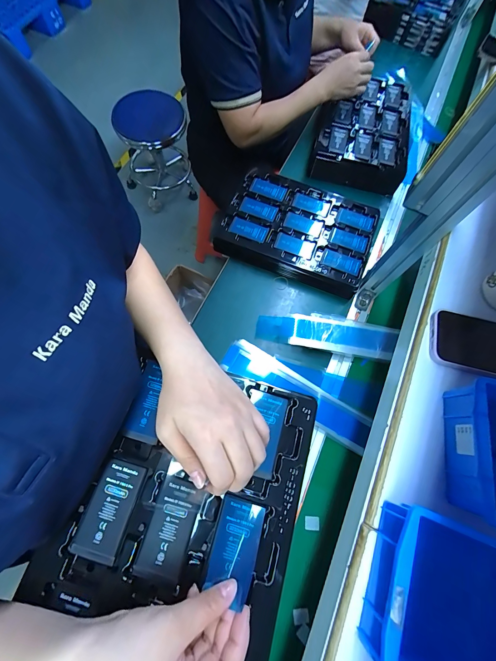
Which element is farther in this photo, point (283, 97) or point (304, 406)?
point (283, 97)

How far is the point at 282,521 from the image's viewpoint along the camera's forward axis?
27.9cm

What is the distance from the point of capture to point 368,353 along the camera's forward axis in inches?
22.32

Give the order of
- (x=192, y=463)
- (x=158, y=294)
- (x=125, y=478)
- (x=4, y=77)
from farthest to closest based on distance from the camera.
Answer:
(x=158, y=294)
(x=125, y=478)
(x=192, y=463)
(x=4, y=77)

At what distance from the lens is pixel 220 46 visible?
60.6cm

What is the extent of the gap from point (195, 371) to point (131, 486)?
0.438ft

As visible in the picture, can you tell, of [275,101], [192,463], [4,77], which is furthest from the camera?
[275,101]

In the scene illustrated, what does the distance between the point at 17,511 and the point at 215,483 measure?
5.28 inches

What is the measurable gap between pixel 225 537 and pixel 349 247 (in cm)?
57.7

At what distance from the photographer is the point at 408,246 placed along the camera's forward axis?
486 mm

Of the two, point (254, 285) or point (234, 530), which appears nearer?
point (234, 530)

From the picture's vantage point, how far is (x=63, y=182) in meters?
0.20

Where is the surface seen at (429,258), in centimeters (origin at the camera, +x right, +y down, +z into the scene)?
(28.2, -11.1, 44.2)

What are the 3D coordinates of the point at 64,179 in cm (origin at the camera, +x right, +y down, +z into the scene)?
(-12.9, -10.6, 20.0)

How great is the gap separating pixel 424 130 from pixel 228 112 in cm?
55.0

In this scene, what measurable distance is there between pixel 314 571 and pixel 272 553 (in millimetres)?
308

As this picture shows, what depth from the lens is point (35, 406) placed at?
187mm

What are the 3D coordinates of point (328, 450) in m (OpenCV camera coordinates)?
(0.153, 0.229, 0.543)

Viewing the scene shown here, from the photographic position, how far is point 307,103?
704 mm

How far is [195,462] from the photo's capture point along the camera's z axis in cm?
26.0

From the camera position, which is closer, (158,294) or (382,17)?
(158,294)

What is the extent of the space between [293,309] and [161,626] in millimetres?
519

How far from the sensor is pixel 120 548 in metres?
0.27
